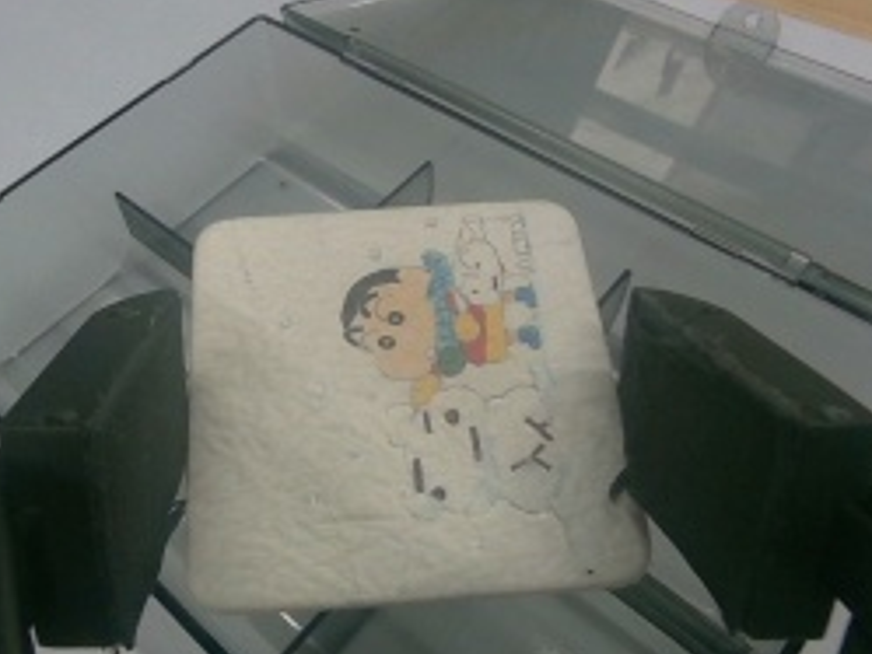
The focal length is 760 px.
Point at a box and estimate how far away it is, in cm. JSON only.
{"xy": [786, 194], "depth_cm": 21.3}
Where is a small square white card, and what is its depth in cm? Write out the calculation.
Position in the image: (407, 435)
Edges: (190, 419), (613, 392)
Apparent size = sqrt((613 - 190)^2 + (419 - 392)^2) = 424 px
Real size: about 5.2 cm
Distance = focal length * real size / apparent size = 760 * 5.2 / 424 = 9.3 cm
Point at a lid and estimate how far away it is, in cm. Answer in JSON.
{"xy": [838, 180], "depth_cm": 21.5}
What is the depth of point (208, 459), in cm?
9.1
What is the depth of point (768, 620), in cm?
7.3
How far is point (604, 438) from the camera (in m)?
0.09
